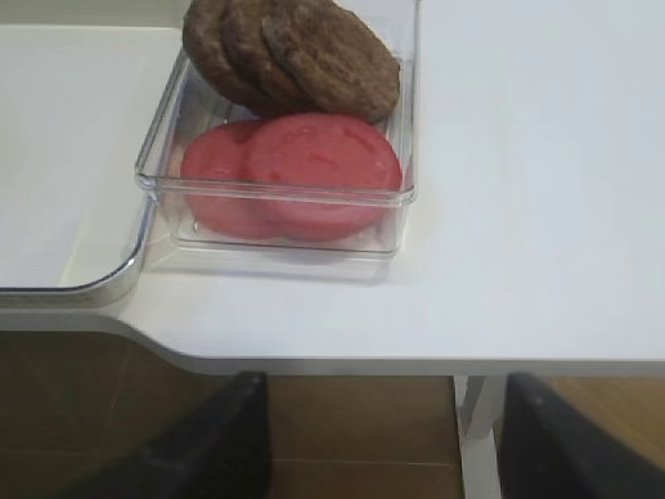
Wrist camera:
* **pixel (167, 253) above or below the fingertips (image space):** above
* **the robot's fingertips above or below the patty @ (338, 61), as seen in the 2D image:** below
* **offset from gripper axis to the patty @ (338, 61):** left by 2.8 cm, up by 5.6 cm
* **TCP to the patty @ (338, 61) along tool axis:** 29.1 cm
